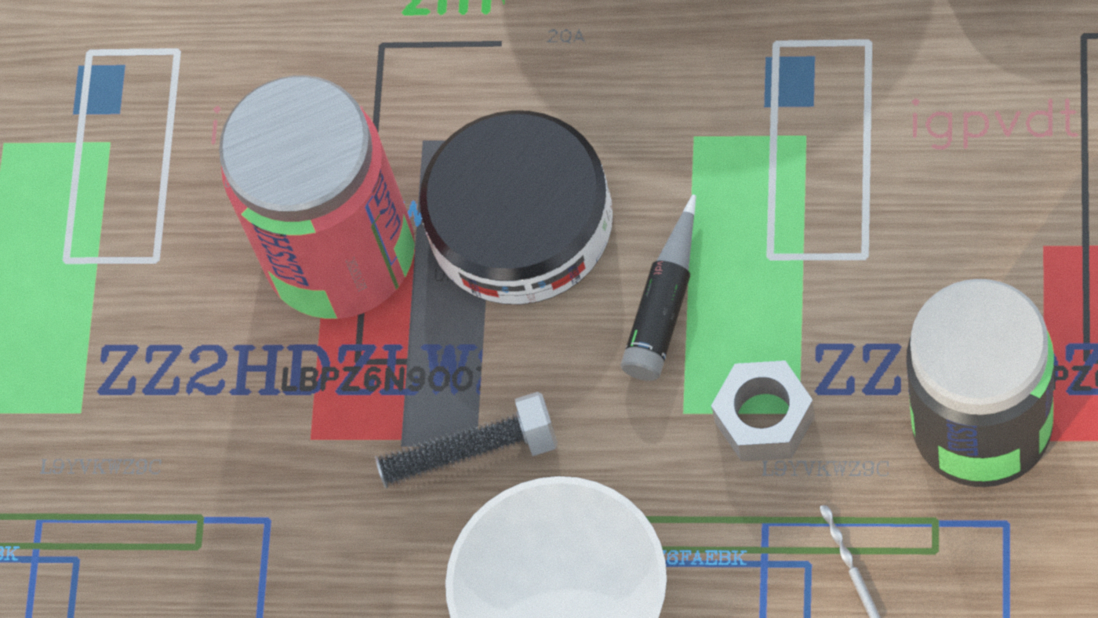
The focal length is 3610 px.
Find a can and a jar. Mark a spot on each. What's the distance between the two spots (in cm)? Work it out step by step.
Can: at (516, 207), depth ~ 162.1 cm
Jar: at (980, 383), depth ~ 149.2 cm
Offset in the image plane ~ 20.7 cm
Depth offset = 162.1 - 149.2 = 12.9 cm
Total distance = sqrt(offset in the image plane**2 + depth offset**2) = sqrt(20.7**2 + 12.9**2) = 24.4 cm
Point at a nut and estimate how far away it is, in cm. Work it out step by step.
Pixel: (751, 386)
Edge pixels: (712, 414), (813, 408)
Apparent size = sqrt((813 - 712)**2 + (414 - 408)**2) = 101 px
Physical size ~ 4.4 cm
Distance from the camera = focal length * physical size / apparent size = 3610 * 4.4 / 101 = 157.3 cm
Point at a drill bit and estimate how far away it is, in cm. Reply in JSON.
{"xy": [848, 561], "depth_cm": 156.8}
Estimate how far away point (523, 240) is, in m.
1.61
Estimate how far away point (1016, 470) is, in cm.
156.2
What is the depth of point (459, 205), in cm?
162.5
